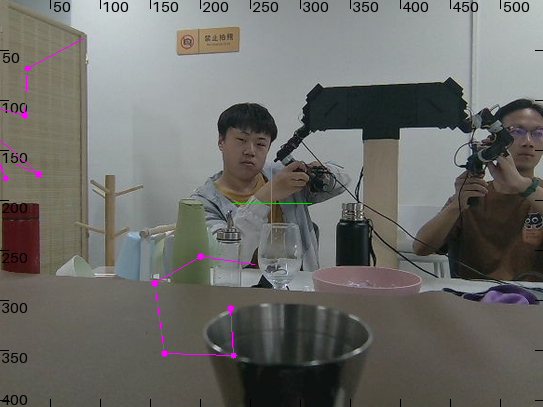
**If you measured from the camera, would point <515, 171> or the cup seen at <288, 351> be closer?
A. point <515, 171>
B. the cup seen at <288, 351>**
B

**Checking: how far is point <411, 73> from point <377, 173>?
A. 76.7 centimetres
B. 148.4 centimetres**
B

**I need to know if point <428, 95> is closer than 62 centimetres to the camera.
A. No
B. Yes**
A

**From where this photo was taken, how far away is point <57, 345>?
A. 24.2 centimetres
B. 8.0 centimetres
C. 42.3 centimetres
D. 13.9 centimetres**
C

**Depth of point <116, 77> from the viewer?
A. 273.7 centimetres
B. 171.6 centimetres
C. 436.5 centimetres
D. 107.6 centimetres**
A

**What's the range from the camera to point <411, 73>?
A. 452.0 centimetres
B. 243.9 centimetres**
B

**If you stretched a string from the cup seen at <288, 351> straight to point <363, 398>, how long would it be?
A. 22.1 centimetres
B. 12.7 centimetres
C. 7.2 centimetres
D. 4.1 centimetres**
B

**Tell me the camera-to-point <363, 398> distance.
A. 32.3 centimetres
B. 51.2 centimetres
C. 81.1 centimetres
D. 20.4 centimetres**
A

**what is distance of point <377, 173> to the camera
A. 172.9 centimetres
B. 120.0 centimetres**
B

